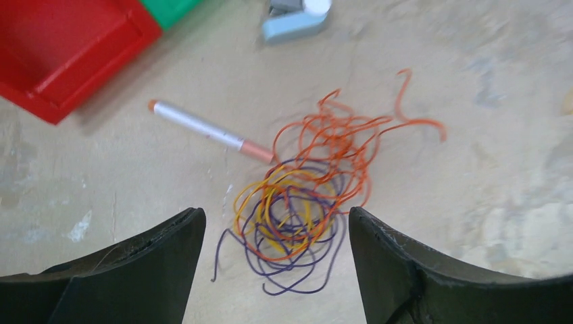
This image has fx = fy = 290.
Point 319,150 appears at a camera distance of 0.287 m.
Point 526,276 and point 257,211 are 0.292 m apart.
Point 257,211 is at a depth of 0.275 m.
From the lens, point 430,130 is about 0.303 m away.
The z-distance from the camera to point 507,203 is 0.307 m.
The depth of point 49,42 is 0.263 m.
